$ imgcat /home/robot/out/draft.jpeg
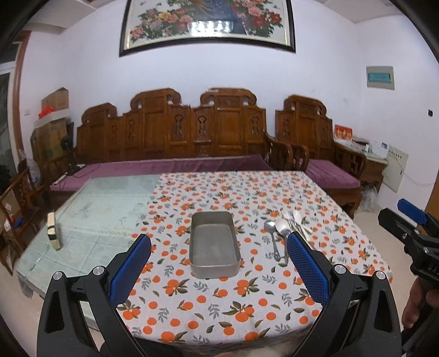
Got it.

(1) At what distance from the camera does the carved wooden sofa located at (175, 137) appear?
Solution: 1464 mm
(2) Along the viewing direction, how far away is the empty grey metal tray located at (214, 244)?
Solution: 465 mm
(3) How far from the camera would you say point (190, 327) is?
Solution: 248 mm
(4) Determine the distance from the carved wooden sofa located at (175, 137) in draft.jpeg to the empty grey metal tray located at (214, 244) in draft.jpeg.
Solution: 1235 mm
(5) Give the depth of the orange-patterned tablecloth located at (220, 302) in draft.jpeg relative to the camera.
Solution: 306 mm
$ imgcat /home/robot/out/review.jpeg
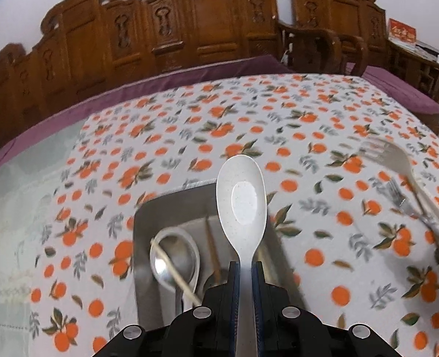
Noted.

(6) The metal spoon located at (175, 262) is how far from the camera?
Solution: 202 mm
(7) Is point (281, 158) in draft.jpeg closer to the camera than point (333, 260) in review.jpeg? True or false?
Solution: False
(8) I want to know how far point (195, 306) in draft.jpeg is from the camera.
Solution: 296 mm
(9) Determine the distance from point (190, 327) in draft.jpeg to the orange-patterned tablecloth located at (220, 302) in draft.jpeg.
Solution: 89 mm
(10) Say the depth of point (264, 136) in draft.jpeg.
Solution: 1447 mm
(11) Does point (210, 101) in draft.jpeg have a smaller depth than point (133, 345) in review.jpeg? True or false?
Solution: False
